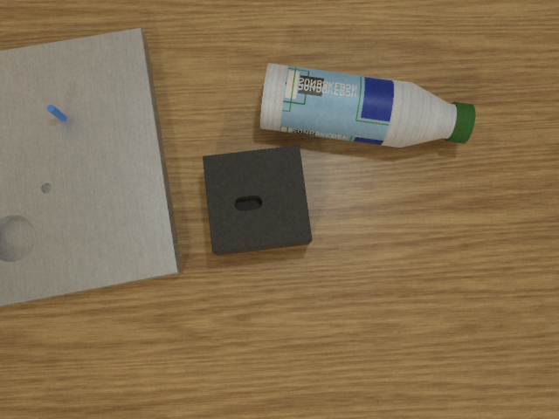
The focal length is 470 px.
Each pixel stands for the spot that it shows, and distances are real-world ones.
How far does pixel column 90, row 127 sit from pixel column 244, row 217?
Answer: About 141 millimetres.
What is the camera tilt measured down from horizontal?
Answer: About 81 degrees.
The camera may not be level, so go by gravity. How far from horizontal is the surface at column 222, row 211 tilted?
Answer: About 0 degrees.
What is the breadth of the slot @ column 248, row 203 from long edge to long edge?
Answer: About 10 millimetres.
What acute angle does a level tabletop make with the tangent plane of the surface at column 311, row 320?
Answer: About 0 degrees.
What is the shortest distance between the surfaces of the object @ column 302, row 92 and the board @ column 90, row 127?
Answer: About 79 millimetres.
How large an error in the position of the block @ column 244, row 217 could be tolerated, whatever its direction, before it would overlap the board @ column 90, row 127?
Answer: About 29 millimetres.
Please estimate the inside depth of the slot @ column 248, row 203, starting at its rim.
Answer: About 9 millimetres.
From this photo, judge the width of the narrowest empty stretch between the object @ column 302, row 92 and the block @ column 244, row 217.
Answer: About 13 millimetres.
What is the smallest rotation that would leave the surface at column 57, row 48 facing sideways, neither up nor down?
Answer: About 90 degrees.
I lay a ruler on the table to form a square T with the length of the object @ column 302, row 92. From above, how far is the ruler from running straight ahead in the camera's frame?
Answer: About 8 degrees.
